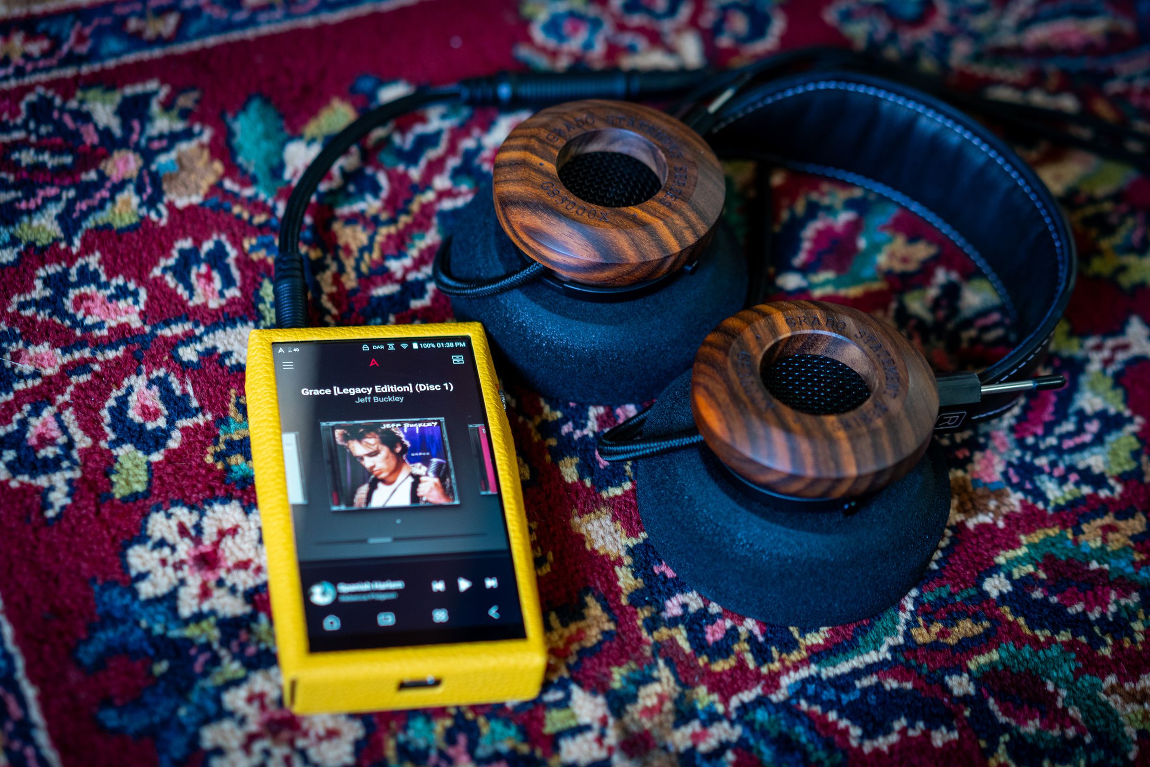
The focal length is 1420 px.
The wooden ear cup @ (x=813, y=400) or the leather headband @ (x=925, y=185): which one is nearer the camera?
The wooden ear cup, it seems.
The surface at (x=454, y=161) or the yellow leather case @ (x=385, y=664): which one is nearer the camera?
The yellow leather case @ (x=385, y=664), it seems.
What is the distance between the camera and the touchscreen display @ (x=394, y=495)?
Approximately 38.4 cm.
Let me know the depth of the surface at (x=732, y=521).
Its depth is about 38.3 cm.
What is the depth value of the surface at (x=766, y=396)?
Looks like 36.5 cm.
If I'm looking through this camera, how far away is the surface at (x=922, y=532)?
I'd say 39.7 cm.
